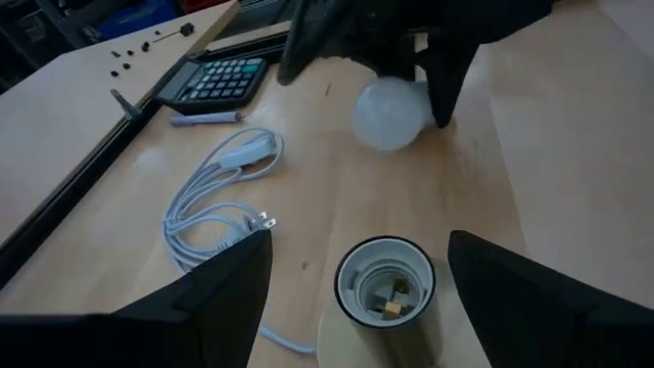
(1) Could you check if the socket at (x=385, y=283) is closer to the camera than 10 inches? Reply YES or NO.
Solution: YES.
(2) Pixel (x=235, y=76) is how far from the camera? Round it.
Solution: 18 inches.
(3) How much distance separates the camera from pixel (x=463, y=45)? Round it.
Solution: 9 inches.
(4) For this photo, is pixel (x=53, y=123) or pixel (x=365, y=262) closer to the camera?
Solution: Pixel (x=365, y=262).
(5) Give me the depth of pixel (x=255, y=283). Round it.
Solution: 4 inches.
(6) what depth is pixel (x=363, y=205) at
Round it.
Solution: 10 inches.
(7) distance camera pixel (x=336, y=328)
Round it.
Solution: 7 inches.
